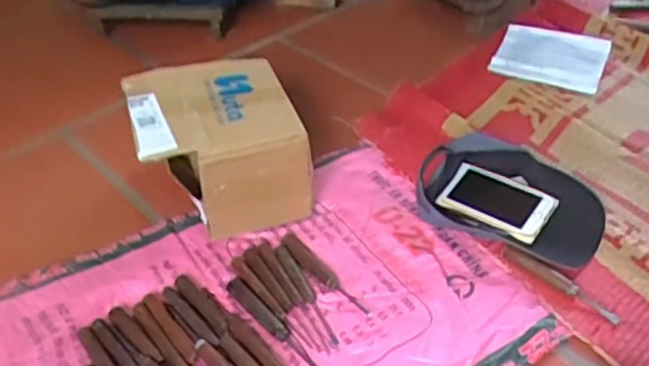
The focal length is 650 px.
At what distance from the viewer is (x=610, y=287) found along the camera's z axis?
845 millimetres

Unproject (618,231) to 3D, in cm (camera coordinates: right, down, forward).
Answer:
(41.1, 6.7, 90.5)

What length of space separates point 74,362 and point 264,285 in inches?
9.54

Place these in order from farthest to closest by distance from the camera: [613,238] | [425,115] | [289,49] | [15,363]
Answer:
[289,49]
[425,115]
[613,238]
[15,363]

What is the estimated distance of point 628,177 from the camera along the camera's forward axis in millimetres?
982

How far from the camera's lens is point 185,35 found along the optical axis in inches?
50.09

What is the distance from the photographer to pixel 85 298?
80.8 centimetres

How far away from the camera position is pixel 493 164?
3.017ft

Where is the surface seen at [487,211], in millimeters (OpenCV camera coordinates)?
(229, 40, 910)

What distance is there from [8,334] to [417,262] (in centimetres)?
52.2

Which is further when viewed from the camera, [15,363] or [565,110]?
[565,110]

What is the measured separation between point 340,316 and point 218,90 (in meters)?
0.35

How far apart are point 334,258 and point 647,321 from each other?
1.308ft

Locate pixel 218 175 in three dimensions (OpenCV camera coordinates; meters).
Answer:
(-0.135, -0.010, 0.826)

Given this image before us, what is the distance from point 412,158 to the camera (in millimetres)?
1040

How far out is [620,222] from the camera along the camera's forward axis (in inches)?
36.15

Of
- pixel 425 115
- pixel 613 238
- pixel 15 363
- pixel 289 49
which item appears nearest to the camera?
pixel 15 363

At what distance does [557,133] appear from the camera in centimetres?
111.8

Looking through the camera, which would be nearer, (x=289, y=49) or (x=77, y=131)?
(x=77, y=131)

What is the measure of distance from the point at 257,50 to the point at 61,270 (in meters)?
0.54

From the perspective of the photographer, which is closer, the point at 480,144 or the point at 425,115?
the point at 480,144

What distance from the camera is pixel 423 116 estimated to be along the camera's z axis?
102.8cm

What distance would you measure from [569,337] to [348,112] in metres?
0.58
